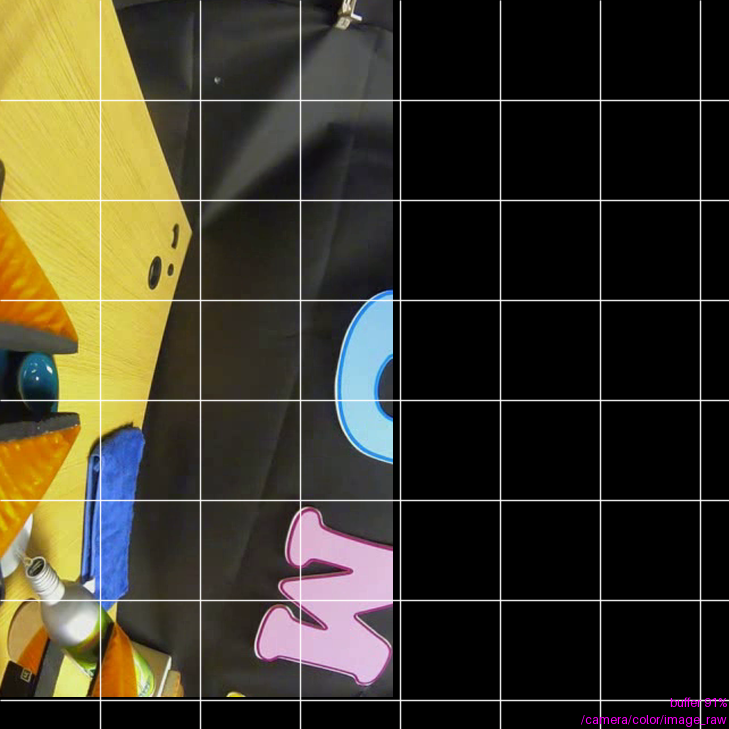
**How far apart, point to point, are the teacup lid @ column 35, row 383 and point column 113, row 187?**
Roughly 30.3 centimeters in a straight line.

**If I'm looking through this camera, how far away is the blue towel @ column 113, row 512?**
Depth: 49.2 centimeters.

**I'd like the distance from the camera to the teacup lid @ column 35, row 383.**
Close to 12.5 centimeters.

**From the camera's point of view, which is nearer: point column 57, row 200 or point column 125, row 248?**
Point column 57, row 200 is closer.

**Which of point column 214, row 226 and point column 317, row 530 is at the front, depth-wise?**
It's point column 317, row 530.

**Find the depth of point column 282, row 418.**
Approximately 55.8 centimeters.

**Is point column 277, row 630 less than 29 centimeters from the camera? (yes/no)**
no

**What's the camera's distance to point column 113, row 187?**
Around 36.1 centimeters.

